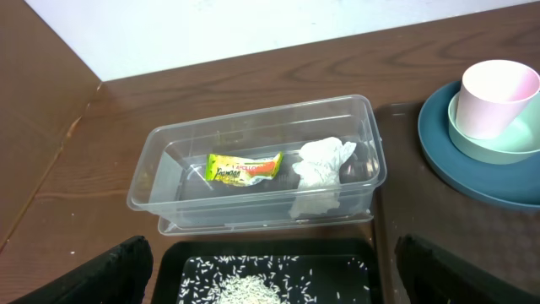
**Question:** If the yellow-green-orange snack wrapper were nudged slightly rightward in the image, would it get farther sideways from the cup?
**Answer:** no

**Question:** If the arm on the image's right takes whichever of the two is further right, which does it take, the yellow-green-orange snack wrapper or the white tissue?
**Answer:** the white tissue

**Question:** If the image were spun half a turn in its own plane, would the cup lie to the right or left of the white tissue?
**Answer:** left

